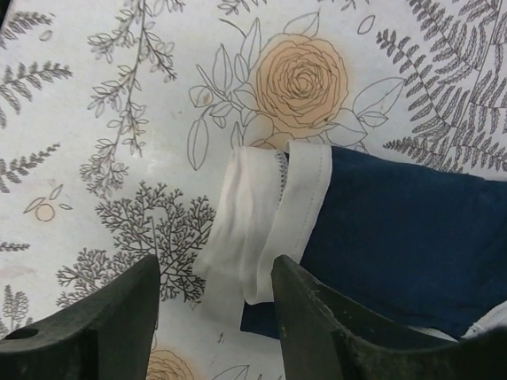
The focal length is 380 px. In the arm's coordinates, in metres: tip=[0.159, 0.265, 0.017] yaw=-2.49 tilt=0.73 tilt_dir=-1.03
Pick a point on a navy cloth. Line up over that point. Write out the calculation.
Navy cloth: at (433, 243)
Going straight down, the gripper lands at: (213, 259)
Gap right in the image ≈ 0.087 m
Gap up in the image ≈ 0.007 m
Image right, in the arm's axes = (cos(yaw), sin(yaw)) = (cos(-2.49), sin(-2.49)) = (-0.795, -0.606)
Image up, in the arm's axes = (-sin(yaw), cos(yaw)) = (0.606, -0.795)
Move = gap right · image right + gap up · image up = 0.087 · (-0.795, -0.606) + 0.007 · (0.606, -0.795) = (-0.065, -0.058) m
New position = tip + move = (0.159, 0.265) + (-0.065, -0.058) = (0.094, 0.207) m
Length of the move = √((-0.065)² + (-0.058)²) = 0.087 m
Lined up before moving (within 0.02 m)? 0.087 ≥ 0.02, so no
